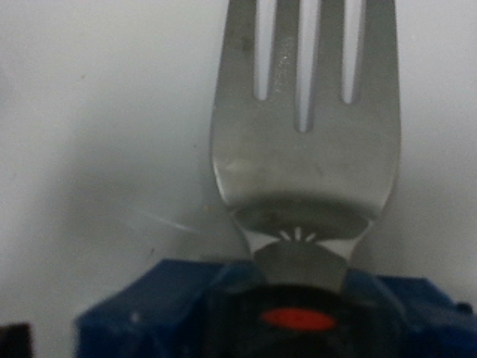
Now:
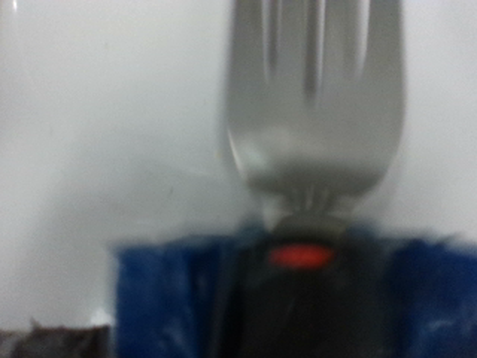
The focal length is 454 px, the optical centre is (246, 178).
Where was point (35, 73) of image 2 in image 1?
[11, 75]
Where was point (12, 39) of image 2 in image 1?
out of view
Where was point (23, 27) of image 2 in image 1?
[0, 21]
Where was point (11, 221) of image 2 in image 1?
out of view
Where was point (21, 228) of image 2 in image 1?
out of view
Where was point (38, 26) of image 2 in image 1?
[16, 20]
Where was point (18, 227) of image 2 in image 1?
out of view
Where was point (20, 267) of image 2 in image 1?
out of view
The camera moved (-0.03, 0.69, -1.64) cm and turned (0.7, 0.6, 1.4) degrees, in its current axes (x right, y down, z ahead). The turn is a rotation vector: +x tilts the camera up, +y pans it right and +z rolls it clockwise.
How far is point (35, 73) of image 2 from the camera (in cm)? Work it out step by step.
Match in image 1: (11, 75)
Lens distortion: small
With the camera's turn undone = (11, 75) rotated by (-0.7, -0.6, -1.4) degrees = (3, 86)
Shift in x = 3 - 35 = -32 px
Pixels from centre = 3 - 246 = -243 px
Depth = (focal length × move right - pixels from centre × move ahead) / shift = (454 × (-0.03) - (-243) × (-1.64)) / (-32) = (-13.62 - 398.52) / (-32) = -412.14 / (-32) = 12.9 cm
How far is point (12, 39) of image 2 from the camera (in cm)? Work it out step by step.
Match in image 1: out of view, so can't triangulate
Estimated depth ≈ 13.5 cm
